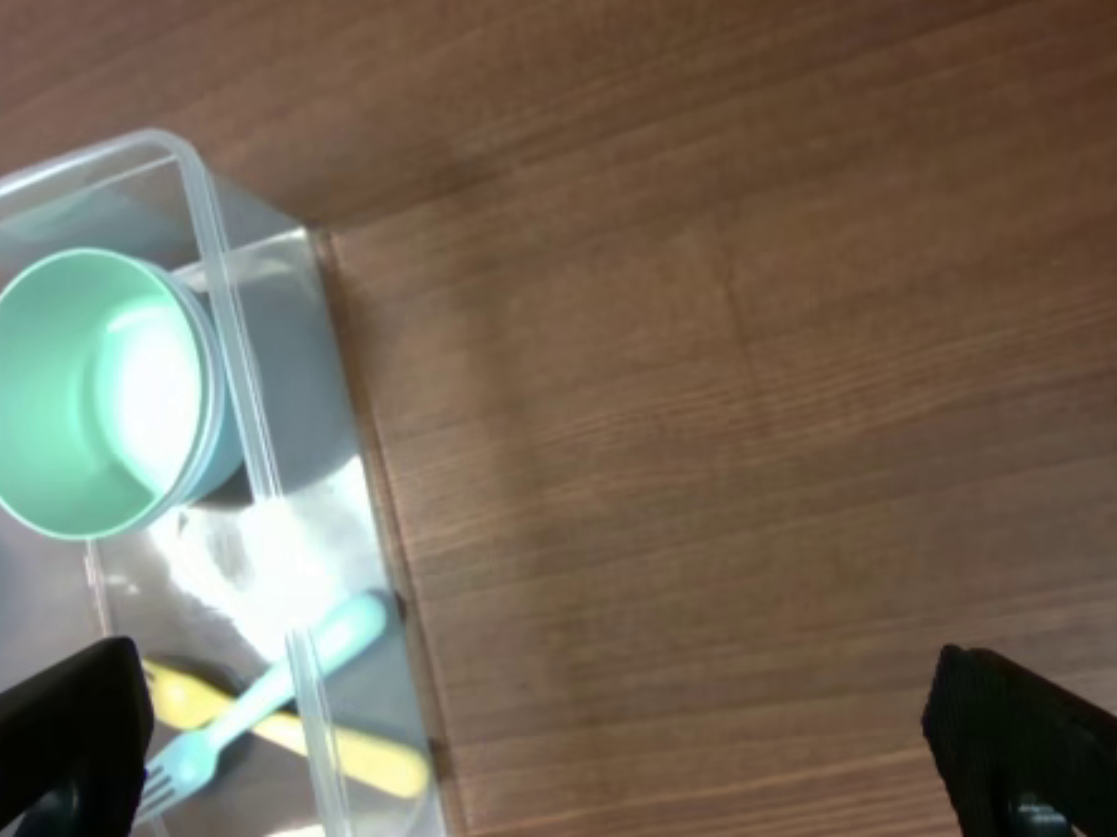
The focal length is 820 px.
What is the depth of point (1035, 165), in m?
0.308
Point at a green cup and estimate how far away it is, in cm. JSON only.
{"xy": [104, 444], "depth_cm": 37.9}
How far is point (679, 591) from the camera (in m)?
0.332
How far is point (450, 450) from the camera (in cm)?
36.1
